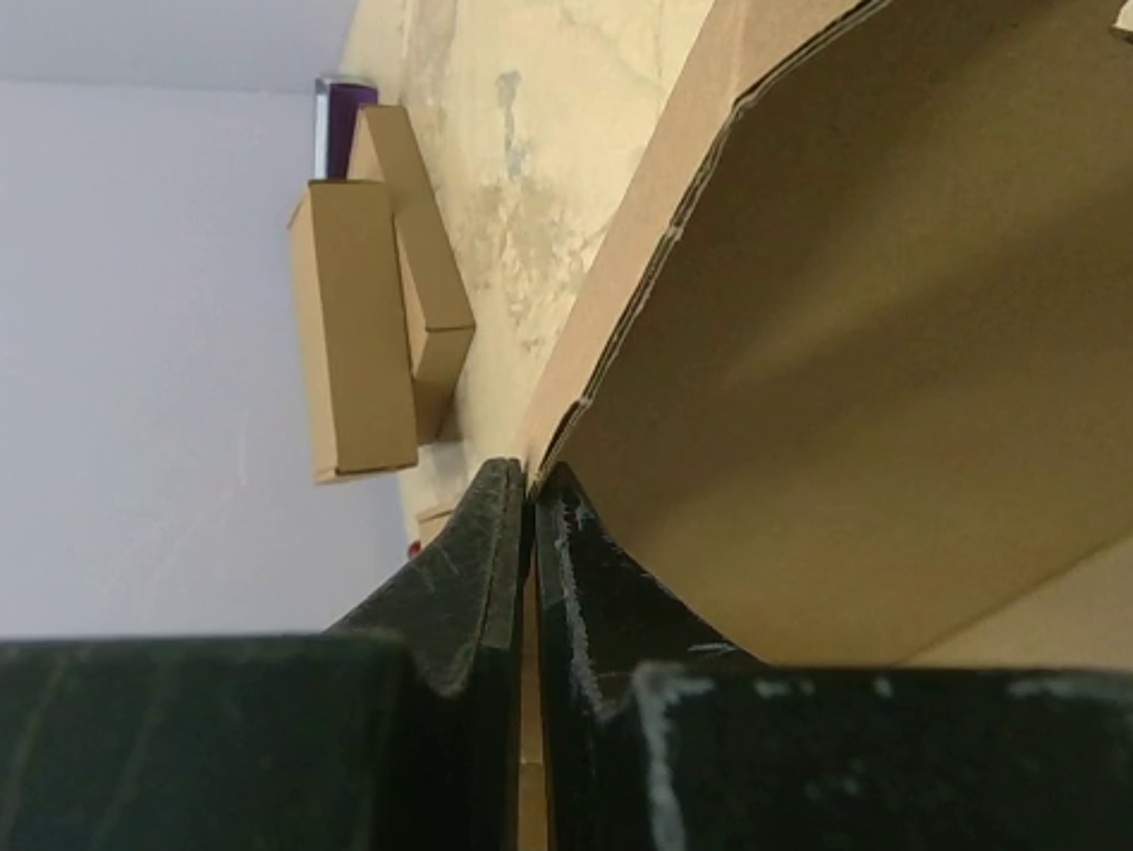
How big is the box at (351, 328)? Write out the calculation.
True size: about 17.9 cm
Endpoints: (335, 182), (367, 472)
Apparent size = sqrt((367 - 335)^2 + (472 - 182)^2) = 292 px
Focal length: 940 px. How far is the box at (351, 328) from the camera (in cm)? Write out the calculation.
Depth = focal length * true size / apparent size = 940 * 17.9 / 292 = 57.6 cm
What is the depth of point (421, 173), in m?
0.619
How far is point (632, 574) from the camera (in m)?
0.098
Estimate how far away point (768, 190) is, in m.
0.107
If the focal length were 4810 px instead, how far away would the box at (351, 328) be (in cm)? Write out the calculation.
Depth = focal length * true size / apparent size = 4810 * 17.9 / 292 = 294.9 cm
